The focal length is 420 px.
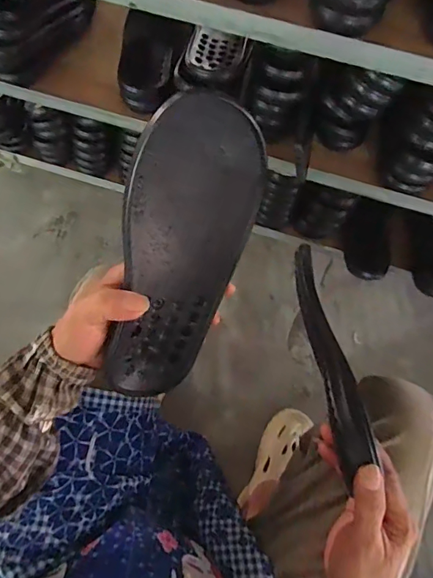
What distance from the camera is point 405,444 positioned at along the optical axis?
0.483 m

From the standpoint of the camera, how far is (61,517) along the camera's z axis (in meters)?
0.429

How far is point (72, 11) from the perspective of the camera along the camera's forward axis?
2.283ft

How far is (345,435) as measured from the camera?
0.413 meters

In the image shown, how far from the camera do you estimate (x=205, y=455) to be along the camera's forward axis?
2.076ft

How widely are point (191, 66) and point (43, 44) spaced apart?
0.306 metres

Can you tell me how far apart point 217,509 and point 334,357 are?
0.249 metres

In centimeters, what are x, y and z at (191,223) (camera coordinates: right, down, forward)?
(-2.0, -5.1, 31.7)

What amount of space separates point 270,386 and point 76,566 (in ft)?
1.990

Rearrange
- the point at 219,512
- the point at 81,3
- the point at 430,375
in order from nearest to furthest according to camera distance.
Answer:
the point at 219,512
the point at 81,3
the point at 430,375

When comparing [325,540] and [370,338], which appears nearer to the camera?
[325,540]

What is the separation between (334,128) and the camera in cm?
66.1

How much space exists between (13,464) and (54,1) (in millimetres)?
652

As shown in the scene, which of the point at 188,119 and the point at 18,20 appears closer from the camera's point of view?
the point at 188,119

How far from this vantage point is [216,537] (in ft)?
1.676

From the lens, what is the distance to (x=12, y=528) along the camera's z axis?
0.427m

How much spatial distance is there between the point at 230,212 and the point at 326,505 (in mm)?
333

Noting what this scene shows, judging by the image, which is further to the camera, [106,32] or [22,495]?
[106,32]

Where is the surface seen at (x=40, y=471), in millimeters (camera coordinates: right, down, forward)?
(-166, 169, 399)

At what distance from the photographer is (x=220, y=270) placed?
0.349 m

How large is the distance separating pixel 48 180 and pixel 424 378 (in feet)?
3.254

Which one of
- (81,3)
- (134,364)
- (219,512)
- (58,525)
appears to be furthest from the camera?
(81,3)

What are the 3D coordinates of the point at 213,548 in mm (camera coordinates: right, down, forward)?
(-6, 285, 501)
